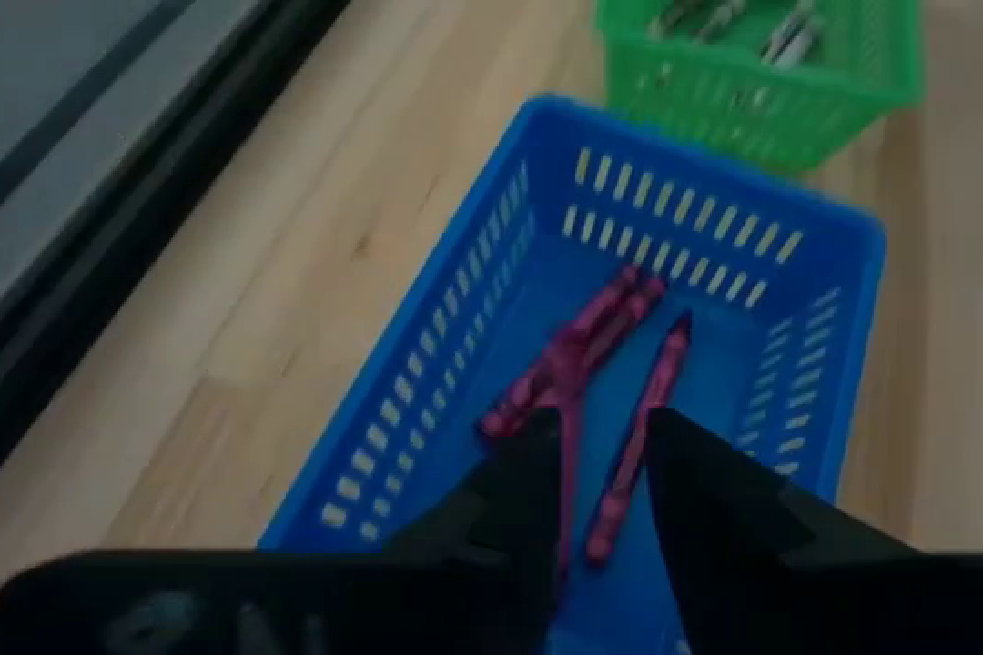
The side-to-side move that centers the gripper on the green basket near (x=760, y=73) is 5.5cm to the right.
The gripper's remaining advance to be level with the green basket is 11.6cm.
